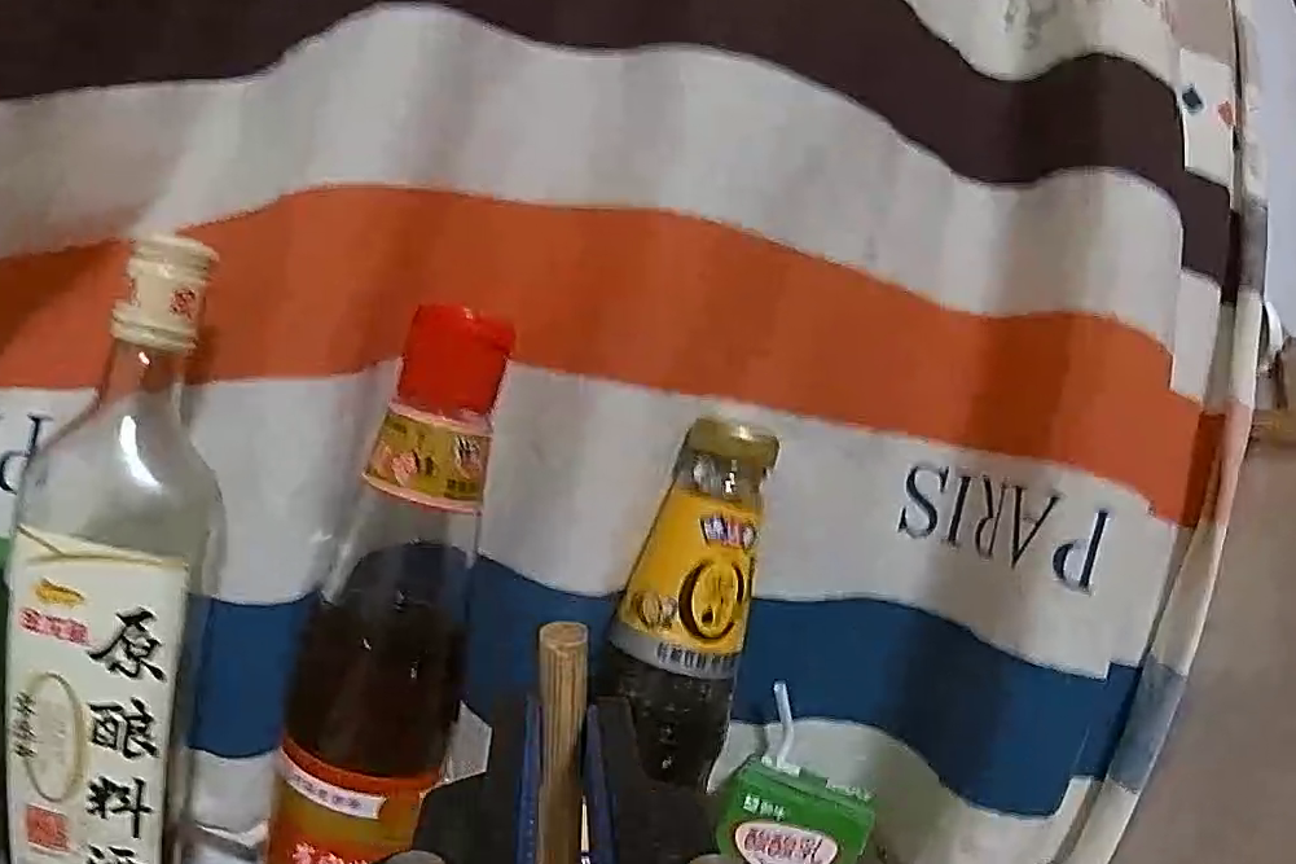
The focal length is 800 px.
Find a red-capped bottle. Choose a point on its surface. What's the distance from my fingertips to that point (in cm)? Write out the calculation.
Where the fingertips would meet: at (549, 719), depth ~ 13.1 cm
Red-capped bottle: at (378, 656), depth ~ 25.8 cm
Ahead = object depth - fingertip depth = 25.8 - 13.1 = 12.7 cm
Right of the fingertips ~ -5.7 cm
Down from the fingertips ~ 1.3 cm
Straight-line distance = sqrt(ahead**2 + right**2 + down**2) = sqrt(12.7**2 + (-5.7)**2 + 1.3**2) = 14.0 cm
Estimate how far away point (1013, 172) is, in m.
0.308
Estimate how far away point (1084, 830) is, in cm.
32.6
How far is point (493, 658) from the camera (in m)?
0.307
